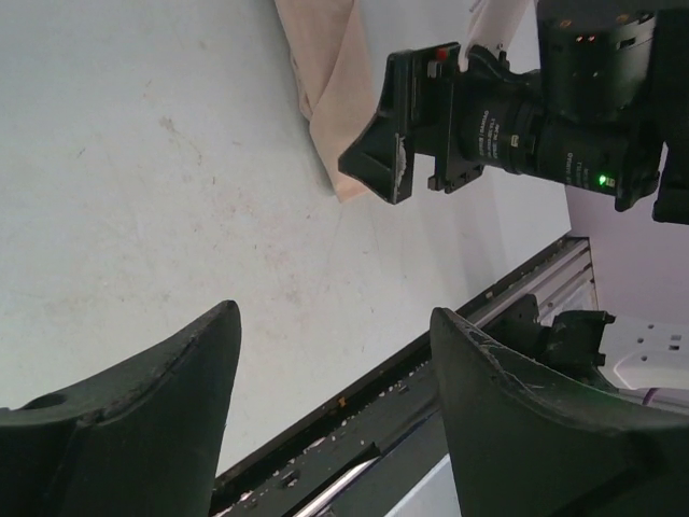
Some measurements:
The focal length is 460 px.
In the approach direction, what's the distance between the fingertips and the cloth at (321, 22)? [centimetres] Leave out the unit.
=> 33.8
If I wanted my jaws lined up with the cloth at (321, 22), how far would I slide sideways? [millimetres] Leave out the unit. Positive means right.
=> -12
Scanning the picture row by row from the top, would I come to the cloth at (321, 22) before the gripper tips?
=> yes
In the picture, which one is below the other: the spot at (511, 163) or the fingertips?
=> the fingertips
